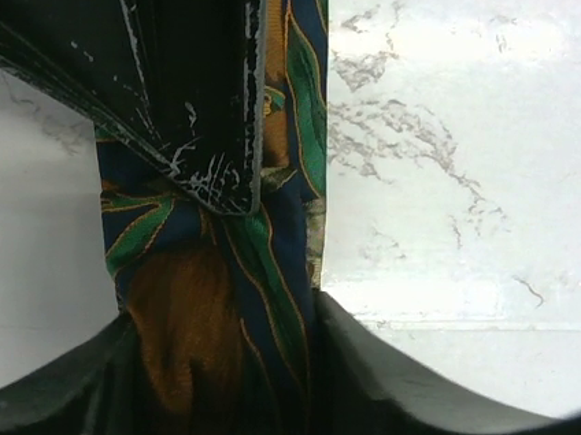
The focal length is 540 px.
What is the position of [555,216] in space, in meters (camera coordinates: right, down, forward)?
(0.082, 0.000, 0.175)

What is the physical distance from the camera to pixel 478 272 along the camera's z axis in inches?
6.87

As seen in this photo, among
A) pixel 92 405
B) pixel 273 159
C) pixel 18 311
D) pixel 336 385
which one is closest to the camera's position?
pixel 92 405

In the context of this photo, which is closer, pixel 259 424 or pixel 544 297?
pixel 259 424

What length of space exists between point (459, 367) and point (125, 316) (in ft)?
0.37

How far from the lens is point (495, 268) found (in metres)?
0.17

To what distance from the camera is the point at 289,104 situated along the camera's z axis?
145mm

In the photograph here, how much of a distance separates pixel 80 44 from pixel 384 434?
0.09 m

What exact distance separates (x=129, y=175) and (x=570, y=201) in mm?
134

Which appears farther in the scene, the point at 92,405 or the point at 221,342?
the point at 221,342

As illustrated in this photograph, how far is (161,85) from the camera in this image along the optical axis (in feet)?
0.36

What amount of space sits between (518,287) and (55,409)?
14.9 cm

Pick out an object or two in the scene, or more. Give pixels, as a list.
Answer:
- tie (221, 361)

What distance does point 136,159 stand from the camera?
135mm

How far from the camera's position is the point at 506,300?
17.7 centimetres

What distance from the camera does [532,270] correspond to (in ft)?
0.58

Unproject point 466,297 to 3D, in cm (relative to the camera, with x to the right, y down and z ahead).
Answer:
(5.6, 2.6, 17.5)

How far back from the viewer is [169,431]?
117mm
